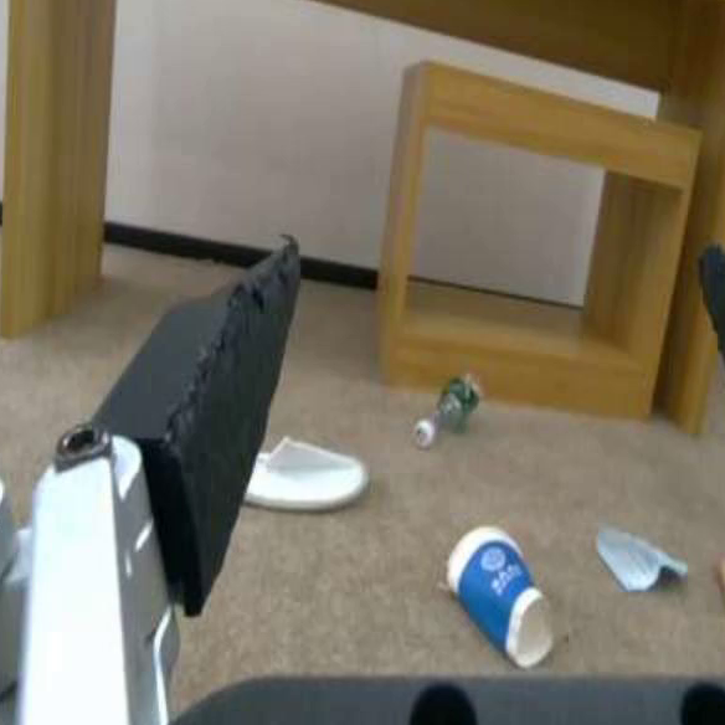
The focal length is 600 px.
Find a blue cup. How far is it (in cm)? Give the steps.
Pixel: (488, 574)
Edges: (471, 618), (532, 579)
Size in pixels = sqrt((532 - 471)^2 + (618 - 579)^2) = 72 px
True size ≈ 7.6 cm
Distance = focal length * true size / size in pixels = 600 * 7.6 / 72 = 63.3 cm
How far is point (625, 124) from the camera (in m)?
1.21
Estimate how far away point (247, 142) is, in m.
1.66
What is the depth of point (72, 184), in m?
1.19
